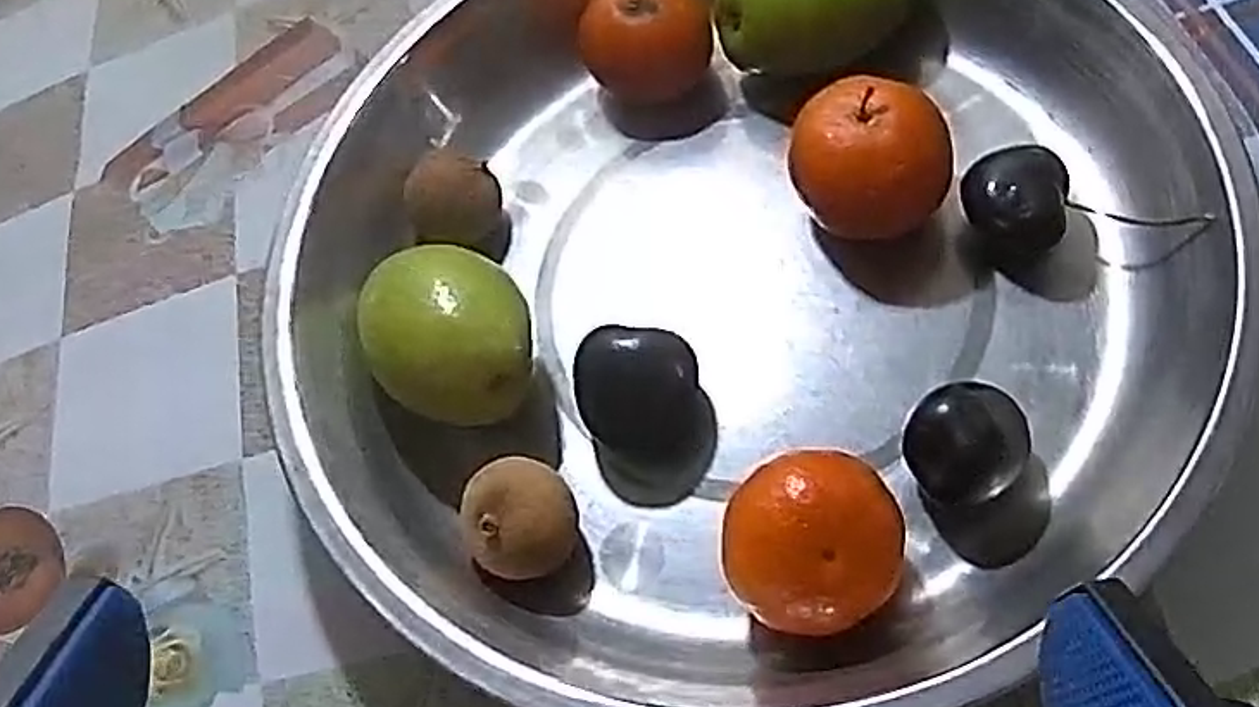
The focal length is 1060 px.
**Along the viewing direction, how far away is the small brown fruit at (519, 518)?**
Looks like 21.8 cm.

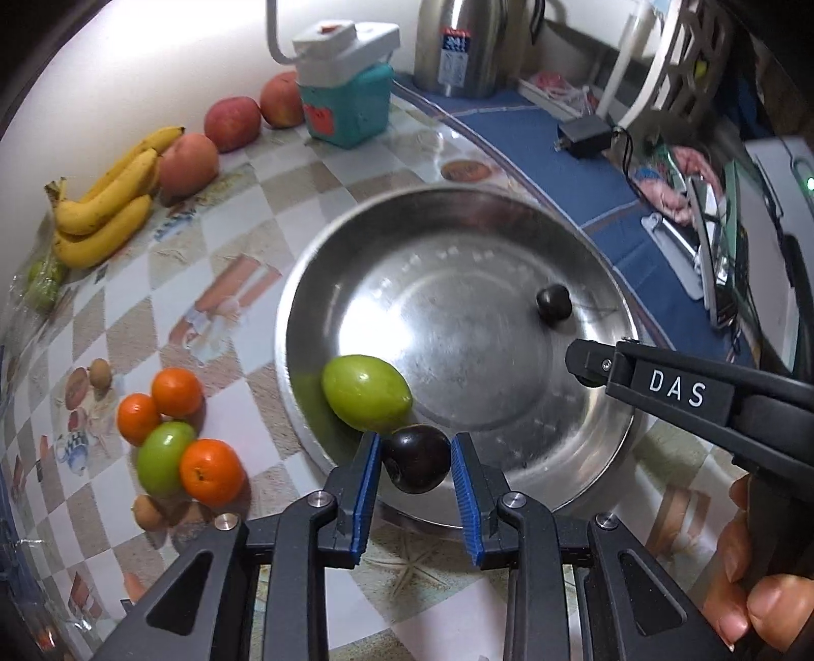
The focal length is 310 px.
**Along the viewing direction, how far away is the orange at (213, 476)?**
Looks like 13.5 cm.

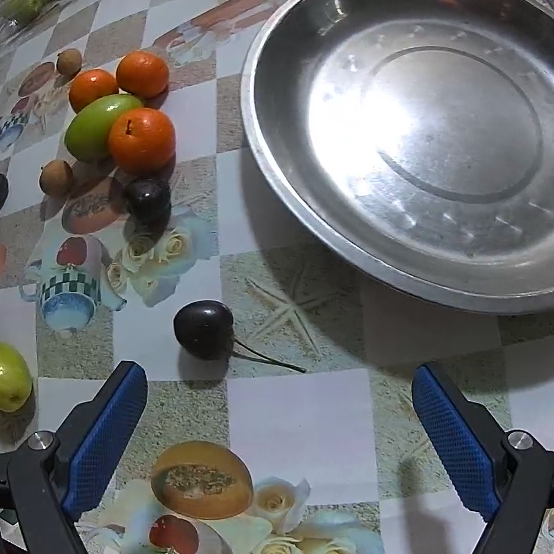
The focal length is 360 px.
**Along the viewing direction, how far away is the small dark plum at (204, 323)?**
Looks like 15.6 cm.

